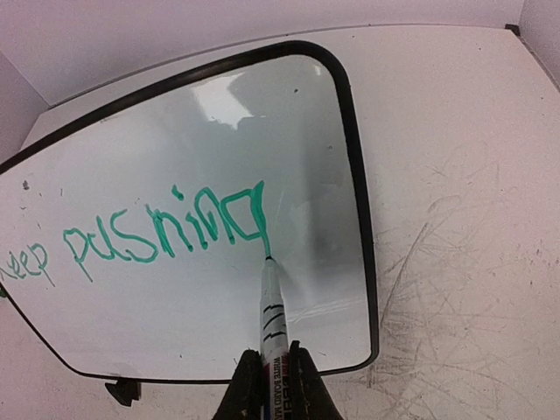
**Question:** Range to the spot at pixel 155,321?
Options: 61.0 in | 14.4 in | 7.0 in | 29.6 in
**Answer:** 7.0 in

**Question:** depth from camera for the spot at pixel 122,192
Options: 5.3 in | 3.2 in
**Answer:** 5.3 in

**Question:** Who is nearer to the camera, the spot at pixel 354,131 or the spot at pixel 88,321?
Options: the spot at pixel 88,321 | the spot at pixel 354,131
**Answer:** the spot at pixel 354,131

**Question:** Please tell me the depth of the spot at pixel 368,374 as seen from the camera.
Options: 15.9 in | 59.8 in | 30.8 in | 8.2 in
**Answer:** 8.2 in

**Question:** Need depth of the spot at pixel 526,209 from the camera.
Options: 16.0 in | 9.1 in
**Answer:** 9.1 in

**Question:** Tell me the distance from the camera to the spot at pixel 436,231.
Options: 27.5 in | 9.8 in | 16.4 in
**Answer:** 9.8 in

